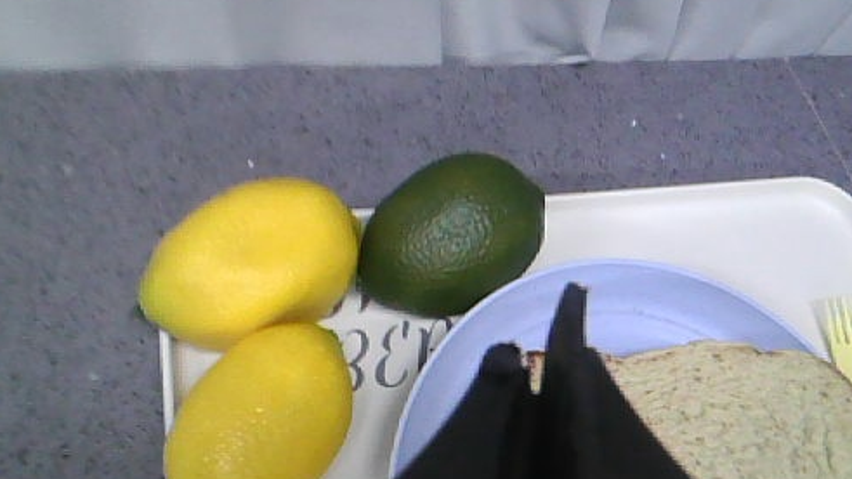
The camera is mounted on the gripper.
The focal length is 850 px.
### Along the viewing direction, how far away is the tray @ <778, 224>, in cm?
48.8 cm

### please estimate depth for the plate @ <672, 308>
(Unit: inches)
16.8 in

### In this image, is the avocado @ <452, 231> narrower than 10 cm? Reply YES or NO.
YES

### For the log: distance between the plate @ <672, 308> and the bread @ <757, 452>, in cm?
11.1 cm

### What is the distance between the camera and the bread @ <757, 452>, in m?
0.327 m

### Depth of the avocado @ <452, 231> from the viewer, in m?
0.352 m

